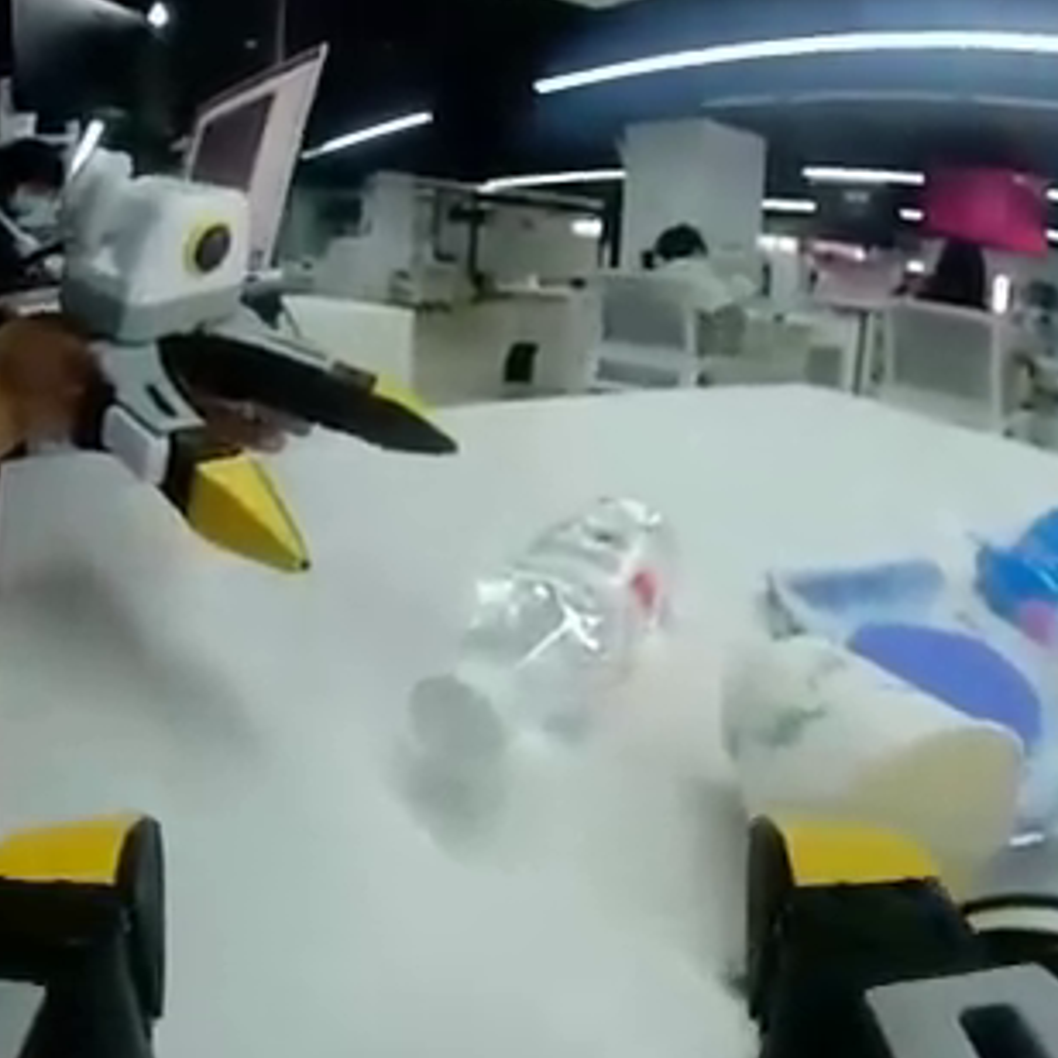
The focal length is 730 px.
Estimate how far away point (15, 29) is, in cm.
104.3
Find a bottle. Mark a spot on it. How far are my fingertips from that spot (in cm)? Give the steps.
Where the fingertips would meet: at (507, 800), depth ≈ 12.8 cm
Bottle: at (561, 620), depth ≈ 24.2 cm
Forward = object depth - fingertip depth = 24.2 - 12.8 = 11.4 cm
Right of the fingertips ≈ 2.7 cm
Down from the fingertips ≈ -1.6 cm
Total distance = √(forward² + right² + down²) = √(11.4² + 2.7² + (-1.6)²) = 11.8 cm
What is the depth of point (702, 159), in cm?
463.7
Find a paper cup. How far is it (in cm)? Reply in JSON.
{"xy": [829, 740], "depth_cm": 15.1}
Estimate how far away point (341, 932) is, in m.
0.16
